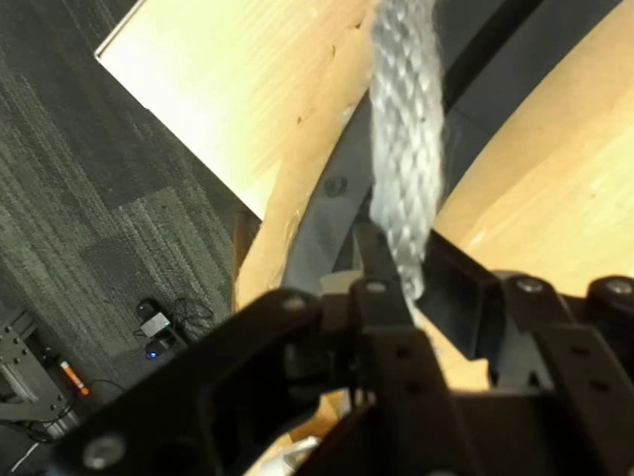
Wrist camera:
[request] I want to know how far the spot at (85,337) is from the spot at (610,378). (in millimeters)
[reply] 1620 mm
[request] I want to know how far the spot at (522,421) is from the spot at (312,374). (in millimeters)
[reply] 47 mm
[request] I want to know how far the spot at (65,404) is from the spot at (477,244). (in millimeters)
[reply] 1441 mm
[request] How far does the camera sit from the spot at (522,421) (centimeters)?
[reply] 8.8 cm
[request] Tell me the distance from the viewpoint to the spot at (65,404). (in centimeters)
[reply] 149.9 cm
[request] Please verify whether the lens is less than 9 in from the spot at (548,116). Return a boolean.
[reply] False
